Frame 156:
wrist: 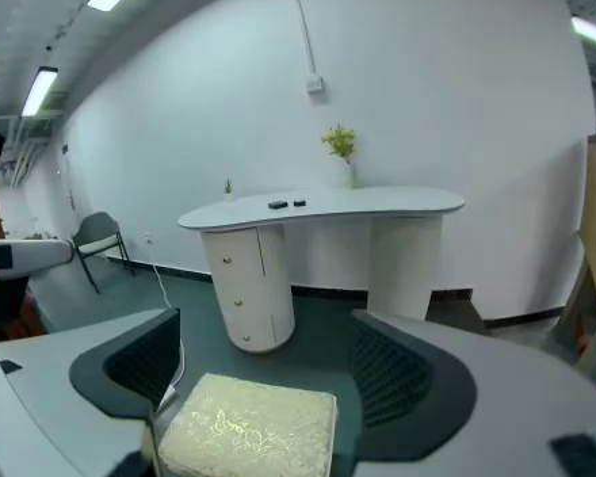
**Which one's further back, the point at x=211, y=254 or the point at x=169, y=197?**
The point at x=169, y=197

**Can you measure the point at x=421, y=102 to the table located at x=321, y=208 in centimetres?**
~77.0 cm

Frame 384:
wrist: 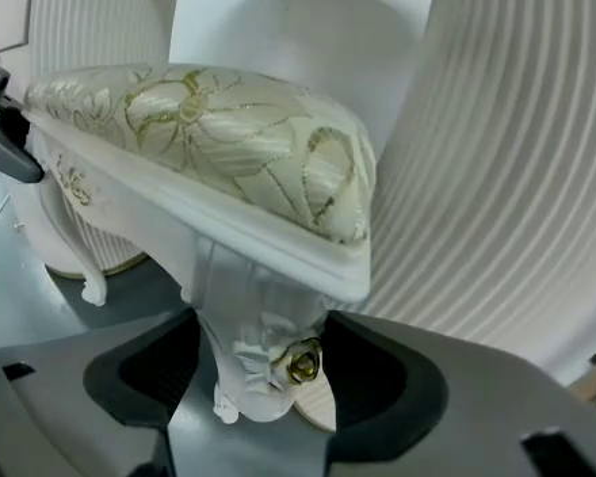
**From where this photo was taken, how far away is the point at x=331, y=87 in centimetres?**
~43.2 cm

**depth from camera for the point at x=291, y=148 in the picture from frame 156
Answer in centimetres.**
~106.7 cm

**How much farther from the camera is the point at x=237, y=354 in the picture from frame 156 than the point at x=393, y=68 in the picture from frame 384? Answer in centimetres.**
64.3 cm

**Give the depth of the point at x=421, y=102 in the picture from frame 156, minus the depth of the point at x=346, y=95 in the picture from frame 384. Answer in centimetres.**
38.4 cm

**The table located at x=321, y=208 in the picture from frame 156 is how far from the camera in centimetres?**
~71.7 cm

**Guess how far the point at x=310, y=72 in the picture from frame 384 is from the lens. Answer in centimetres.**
~41.9 cm

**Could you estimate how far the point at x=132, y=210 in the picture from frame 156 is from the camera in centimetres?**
~161.1 cm

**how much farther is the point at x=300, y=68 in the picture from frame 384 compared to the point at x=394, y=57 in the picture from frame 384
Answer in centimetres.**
~6.0 cm

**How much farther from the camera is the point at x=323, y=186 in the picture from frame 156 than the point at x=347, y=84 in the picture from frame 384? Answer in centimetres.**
68.8 cm

